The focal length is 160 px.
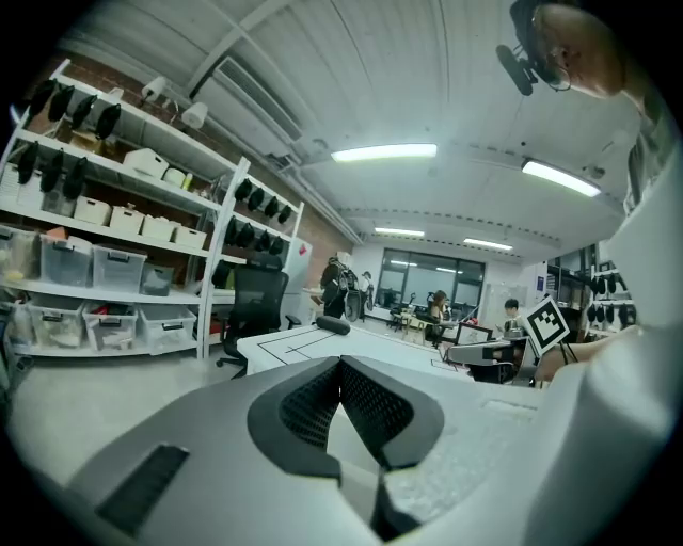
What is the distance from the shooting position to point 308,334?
2.009 feet

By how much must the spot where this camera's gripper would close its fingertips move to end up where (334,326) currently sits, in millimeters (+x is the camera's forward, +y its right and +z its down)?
(575, -31, 176)

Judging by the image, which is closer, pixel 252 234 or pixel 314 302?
pixel 252 234

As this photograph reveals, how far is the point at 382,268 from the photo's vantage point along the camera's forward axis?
5428mm

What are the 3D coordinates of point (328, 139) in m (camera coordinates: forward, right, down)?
(1.887, -0.165, -1.926)

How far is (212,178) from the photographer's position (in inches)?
56.32

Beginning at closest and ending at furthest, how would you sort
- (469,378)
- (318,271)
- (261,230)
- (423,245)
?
(469,378) < (261,230) < (318,271) < (423,245)

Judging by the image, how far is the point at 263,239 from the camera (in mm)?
1667

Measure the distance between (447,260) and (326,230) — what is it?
393.6cm

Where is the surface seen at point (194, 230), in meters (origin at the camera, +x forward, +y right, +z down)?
(1.085, -1.247, -0.377)

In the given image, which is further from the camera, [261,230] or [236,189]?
[261,230]

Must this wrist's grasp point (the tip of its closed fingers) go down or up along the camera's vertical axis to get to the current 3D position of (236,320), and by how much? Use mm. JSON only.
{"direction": "down", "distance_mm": 347}

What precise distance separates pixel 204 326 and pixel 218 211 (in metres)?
1.09

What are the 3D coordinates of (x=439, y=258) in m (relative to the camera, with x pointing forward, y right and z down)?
(4.737, 3.221, -0.519)

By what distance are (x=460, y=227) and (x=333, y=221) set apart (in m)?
3.06

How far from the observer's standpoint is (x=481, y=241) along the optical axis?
9.904ft

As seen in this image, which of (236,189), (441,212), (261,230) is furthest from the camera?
(441,212)

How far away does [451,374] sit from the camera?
0.42m

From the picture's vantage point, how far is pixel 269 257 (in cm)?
152.8

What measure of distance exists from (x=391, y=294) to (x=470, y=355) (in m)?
5.20

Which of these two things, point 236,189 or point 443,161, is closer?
point 236,189

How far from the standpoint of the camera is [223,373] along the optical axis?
3.709 ft

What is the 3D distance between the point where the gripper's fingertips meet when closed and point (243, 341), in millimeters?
443

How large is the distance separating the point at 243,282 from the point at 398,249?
4.96 meters

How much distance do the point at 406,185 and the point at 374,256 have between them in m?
3.12

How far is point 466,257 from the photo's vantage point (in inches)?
170.84

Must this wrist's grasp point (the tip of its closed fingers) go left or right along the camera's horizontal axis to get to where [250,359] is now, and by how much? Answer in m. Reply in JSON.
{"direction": "left", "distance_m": 0.242}
